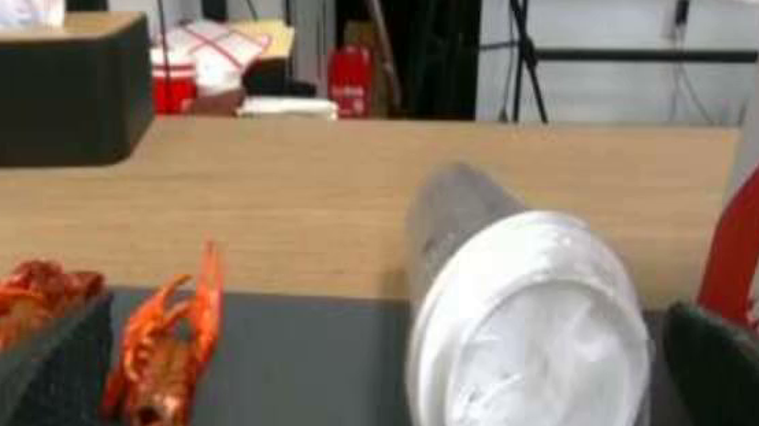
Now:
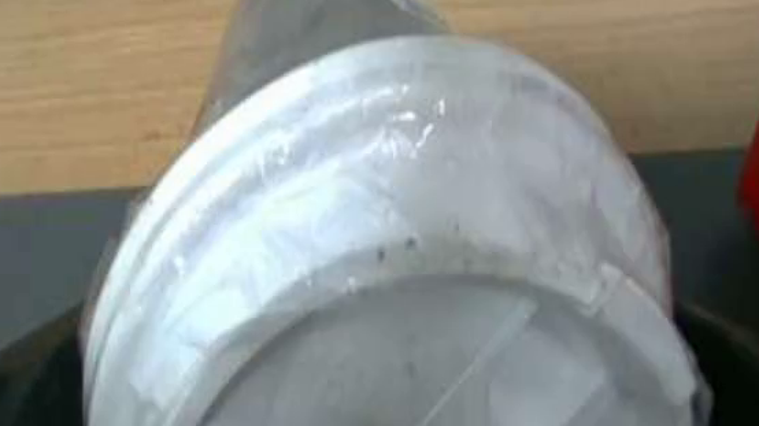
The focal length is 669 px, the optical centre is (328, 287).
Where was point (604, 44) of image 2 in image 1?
[616, 251]
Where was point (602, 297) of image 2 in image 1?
[614, 298]
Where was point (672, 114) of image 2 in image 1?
[656, 292]
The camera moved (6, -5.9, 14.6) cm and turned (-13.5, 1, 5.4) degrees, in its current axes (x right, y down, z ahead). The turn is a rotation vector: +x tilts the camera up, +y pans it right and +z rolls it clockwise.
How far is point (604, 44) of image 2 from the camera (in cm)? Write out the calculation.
Same point in image 1: (616, 251)
Lens distortion: small, but non-square pixels can throw off triangulation
Depth ≈ 25.3 cm
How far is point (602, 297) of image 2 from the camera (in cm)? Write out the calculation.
Same point in image 1: (614, 298)
Lens distortion: small
Without the rotation = (614, 298) rotated by (13.5, -1, -5.4) degrees = (601, 111)
Disparity in y = 111 - 297 = -186 px
Pixels from centre = 111 - 287 = -176 px
Depth = (focal length * move down - pixels from centre * move ahead) / disparity = (669 * (-5.9) - (-176) * 14.6) / (-186) = (-3947.1 - (-2569.6)) / (-186) = -1377.5 / (-186) = 7.4 cm
